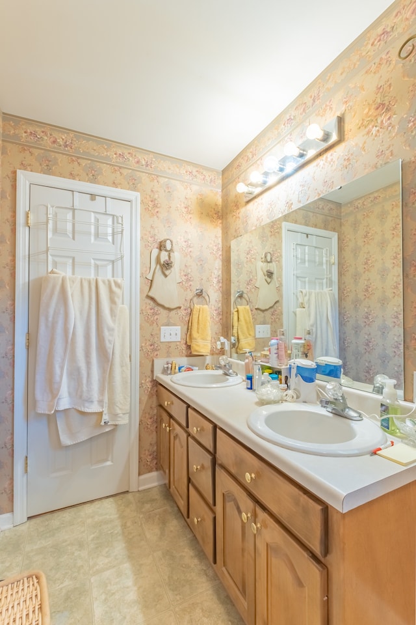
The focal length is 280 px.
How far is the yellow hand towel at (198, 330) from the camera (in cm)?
208.8
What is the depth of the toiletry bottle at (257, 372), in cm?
150.9
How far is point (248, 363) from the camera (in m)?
1.689
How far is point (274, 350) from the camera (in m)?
1.555
